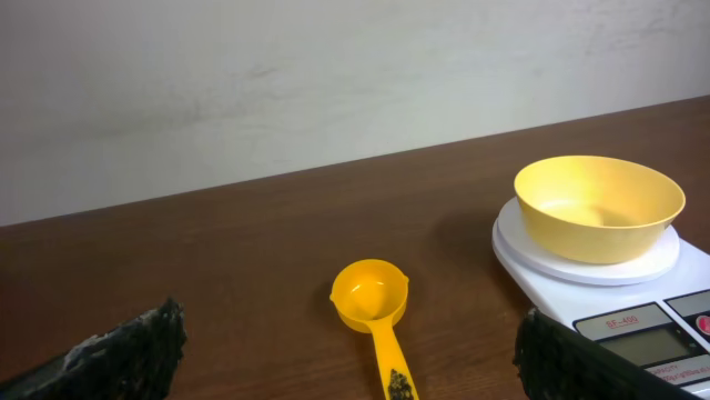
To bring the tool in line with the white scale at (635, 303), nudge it right.
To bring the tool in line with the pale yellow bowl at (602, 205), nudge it right.
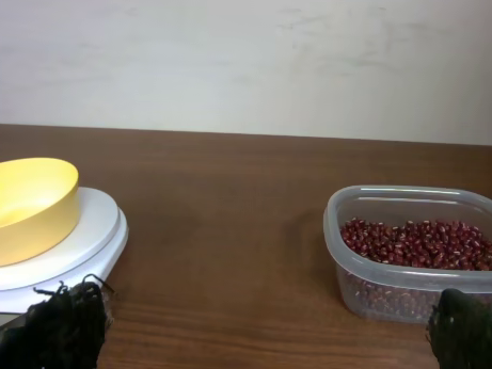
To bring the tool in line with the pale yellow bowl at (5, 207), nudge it left.
